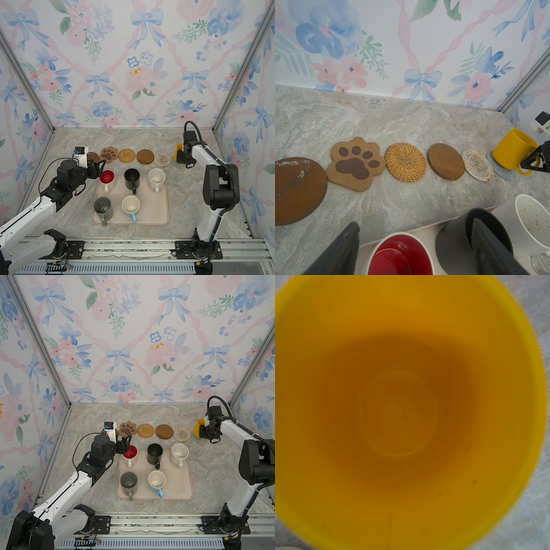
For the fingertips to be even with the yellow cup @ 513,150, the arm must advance 31.2 centimetres.
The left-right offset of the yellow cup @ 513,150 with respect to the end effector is 28.7 centimetres right.
